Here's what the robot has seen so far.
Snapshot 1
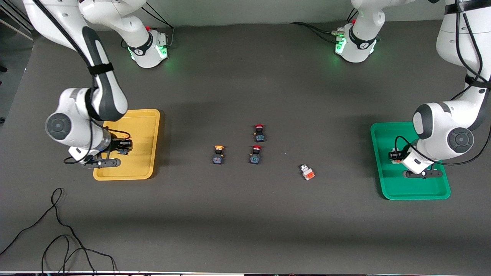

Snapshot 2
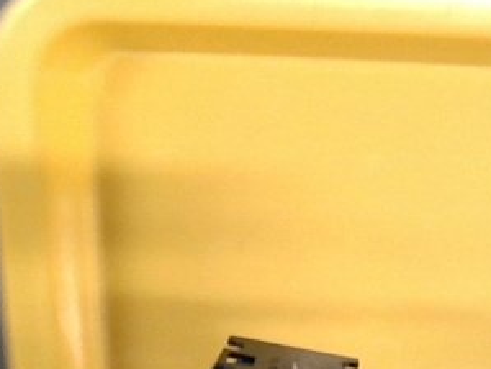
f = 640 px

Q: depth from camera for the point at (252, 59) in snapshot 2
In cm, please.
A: 22.5 centimeters
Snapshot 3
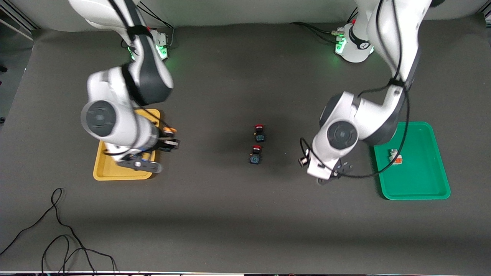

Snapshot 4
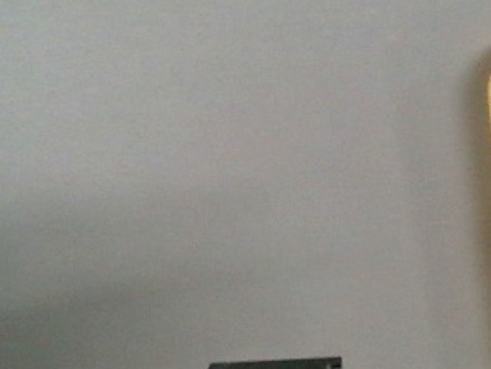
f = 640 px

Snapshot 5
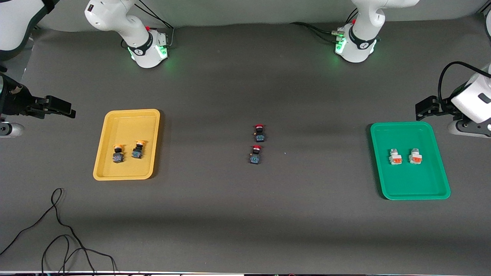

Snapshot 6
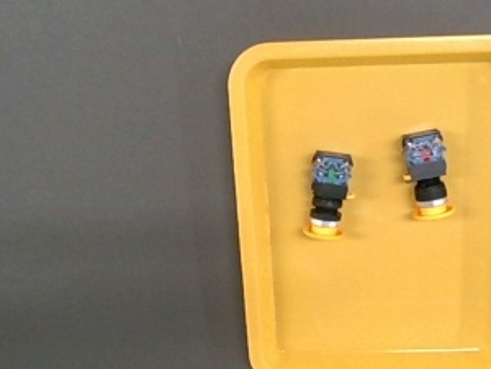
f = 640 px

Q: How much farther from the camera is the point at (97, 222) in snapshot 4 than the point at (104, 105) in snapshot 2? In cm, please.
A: 20.4 centimeters
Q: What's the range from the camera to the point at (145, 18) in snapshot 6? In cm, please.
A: 59.4 centimeters
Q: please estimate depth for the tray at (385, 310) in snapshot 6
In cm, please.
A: 62.0 centimeters
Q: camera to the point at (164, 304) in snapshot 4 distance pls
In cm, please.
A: 44.5 centimeters
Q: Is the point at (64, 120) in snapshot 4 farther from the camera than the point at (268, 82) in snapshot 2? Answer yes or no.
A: yes
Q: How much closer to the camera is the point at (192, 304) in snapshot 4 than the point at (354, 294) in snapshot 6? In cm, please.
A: 17.7 centimeters
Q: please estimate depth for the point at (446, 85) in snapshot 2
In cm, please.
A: 22.3 centimeters
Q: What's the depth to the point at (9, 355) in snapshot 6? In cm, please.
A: 69.1 centimeters
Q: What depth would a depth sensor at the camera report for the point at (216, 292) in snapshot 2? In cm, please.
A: 24.3 centimeters
